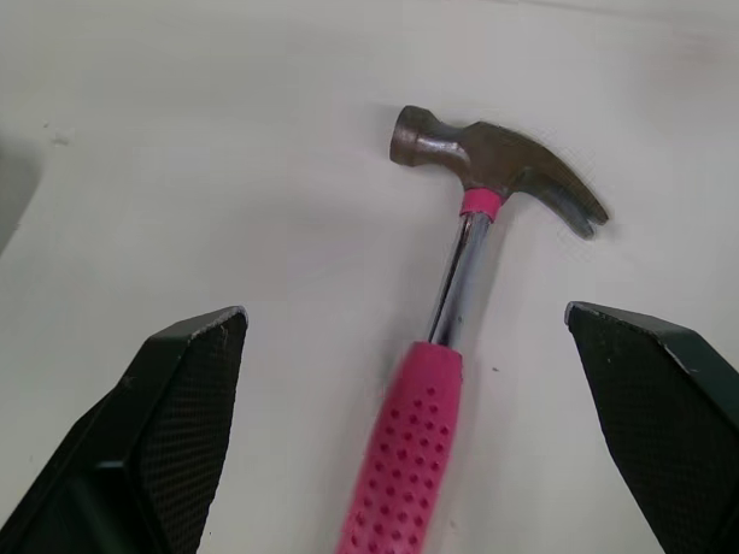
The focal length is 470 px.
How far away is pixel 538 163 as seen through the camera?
161 millimetres

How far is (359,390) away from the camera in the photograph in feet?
0.483

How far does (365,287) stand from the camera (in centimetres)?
16.1

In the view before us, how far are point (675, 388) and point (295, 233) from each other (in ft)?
0.420

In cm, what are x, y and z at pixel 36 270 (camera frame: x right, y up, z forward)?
(-12.0, 0.2, 16.8)

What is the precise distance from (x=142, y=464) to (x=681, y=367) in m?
0.073

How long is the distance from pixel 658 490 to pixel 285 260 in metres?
0.126

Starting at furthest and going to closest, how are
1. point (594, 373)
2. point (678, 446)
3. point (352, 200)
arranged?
point (352, 200)
point (594, 373)
point (678, 446)

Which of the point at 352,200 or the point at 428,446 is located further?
the point at 352,200

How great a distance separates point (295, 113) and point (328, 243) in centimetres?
6.0

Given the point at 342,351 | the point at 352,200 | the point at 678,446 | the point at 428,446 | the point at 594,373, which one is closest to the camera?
the point at 678,446

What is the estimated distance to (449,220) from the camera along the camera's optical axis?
0.169 meters

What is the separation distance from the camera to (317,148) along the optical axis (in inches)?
7.21

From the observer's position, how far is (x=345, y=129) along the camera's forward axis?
0.186 metres

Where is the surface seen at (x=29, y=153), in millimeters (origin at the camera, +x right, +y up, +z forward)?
(-135, 49, 186)

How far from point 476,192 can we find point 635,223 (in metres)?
0.058

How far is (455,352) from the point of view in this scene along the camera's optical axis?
0.143 m

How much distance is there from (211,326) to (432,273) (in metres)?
0.094

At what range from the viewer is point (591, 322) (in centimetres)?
9.3

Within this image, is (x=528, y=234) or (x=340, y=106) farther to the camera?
(x=340, y=106)

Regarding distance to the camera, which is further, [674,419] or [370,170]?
[370,170]

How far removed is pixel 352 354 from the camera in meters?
0.152

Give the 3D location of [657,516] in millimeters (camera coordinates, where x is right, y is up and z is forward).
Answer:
(44, -36, 71)
